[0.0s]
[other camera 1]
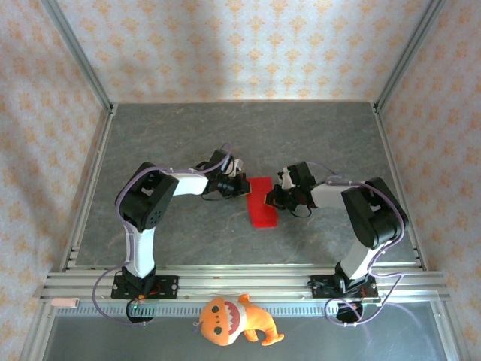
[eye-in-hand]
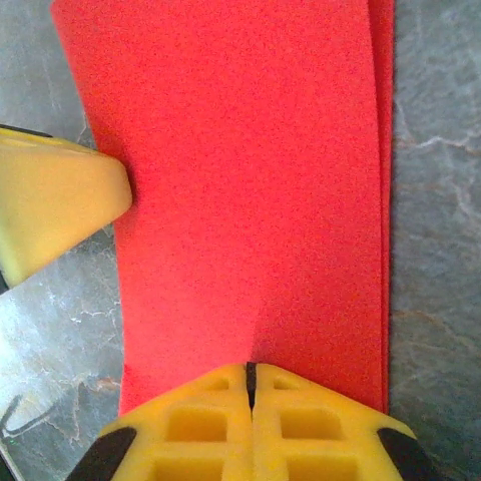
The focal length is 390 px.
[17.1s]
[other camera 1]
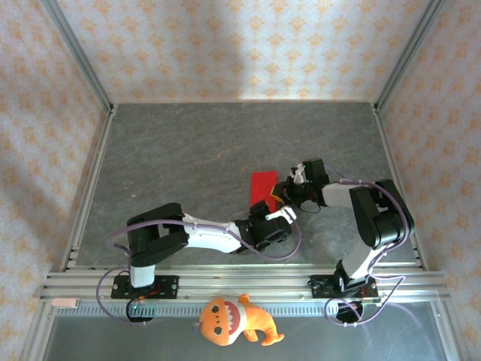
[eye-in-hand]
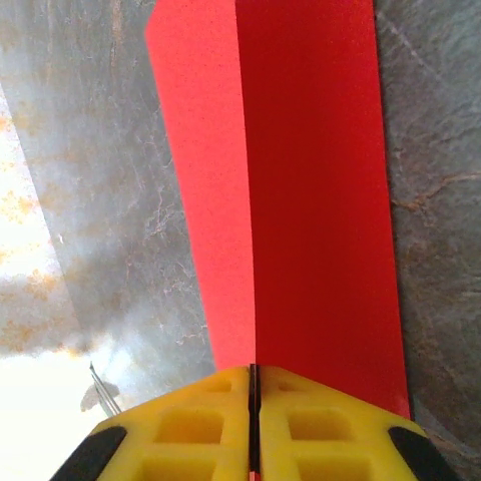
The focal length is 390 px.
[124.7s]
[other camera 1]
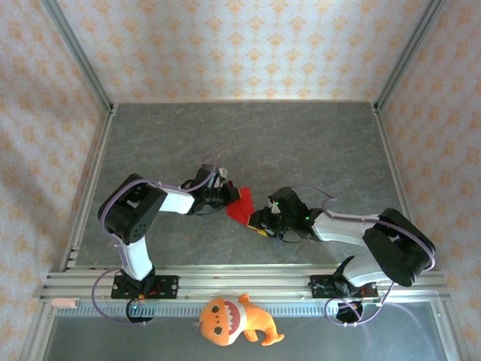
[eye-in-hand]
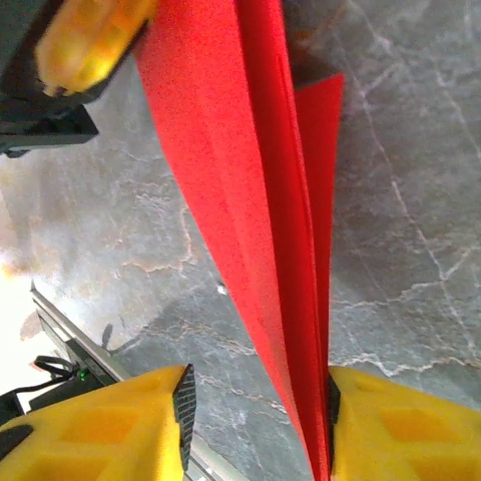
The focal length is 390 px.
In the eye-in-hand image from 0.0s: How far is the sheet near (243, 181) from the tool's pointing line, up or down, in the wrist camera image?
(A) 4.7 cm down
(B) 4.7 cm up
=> (B) 4.7 cm up
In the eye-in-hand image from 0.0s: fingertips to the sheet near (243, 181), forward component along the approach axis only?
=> 1.1 cm
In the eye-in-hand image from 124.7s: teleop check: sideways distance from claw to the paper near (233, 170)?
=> 0.6 cm to the left
